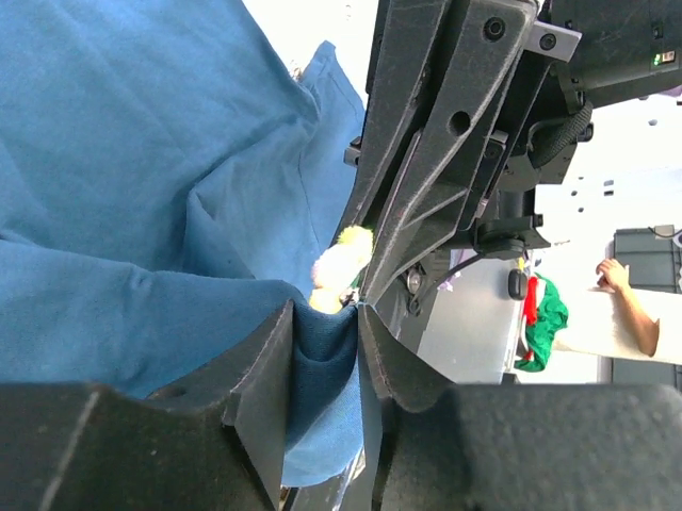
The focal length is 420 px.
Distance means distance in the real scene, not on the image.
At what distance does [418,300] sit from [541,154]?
0.887 feet

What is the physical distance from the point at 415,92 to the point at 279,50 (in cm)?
20.2

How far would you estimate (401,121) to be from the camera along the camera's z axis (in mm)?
163

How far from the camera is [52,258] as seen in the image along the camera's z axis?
0.17m

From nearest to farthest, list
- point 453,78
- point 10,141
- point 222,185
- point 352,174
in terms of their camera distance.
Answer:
point 453,78 → point 10,141 → point 222,185 → point 352,174

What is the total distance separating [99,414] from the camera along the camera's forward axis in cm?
3.6

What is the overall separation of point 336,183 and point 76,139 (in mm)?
215

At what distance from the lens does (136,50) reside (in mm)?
226

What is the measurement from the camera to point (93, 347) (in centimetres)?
17.5

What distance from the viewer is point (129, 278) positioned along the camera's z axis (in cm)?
18.7

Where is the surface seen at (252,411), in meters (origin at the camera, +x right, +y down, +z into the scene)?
(-0.017, 0.028, 0.078)

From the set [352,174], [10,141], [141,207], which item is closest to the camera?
[10,141]

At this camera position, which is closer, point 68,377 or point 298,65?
point 68,377

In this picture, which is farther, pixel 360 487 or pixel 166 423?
pixel 360 487

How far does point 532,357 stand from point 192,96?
1.16 metres

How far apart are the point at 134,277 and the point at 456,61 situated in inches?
6.38

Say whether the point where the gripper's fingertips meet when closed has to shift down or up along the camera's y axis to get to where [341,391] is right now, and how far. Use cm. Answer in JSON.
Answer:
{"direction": "down", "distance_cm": 2.4}

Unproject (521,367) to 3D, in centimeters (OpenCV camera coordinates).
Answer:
(50.9, 30.8, 119.3)

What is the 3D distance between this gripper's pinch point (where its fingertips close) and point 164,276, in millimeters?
85

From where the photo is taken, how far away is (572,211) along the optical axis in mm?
418

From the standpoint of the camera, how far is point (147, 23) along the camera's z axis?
0.23 m

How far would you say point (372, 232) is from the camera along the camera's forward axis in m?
0.17

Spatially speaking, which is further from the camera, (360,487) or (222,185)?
(360,487)

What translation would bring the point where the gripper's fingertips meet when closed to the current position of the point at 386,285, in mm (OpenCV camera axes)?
(25, -8, 32)

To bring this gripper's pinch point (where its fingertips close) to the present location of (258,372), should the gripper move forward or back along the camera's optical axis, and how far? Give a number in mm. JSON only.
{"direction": "back", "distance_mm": 63}

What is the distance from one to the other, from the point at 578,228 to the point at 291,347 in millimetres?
385

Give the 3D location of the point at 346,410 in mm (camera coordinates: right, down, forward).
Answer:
(1, 54, 150)
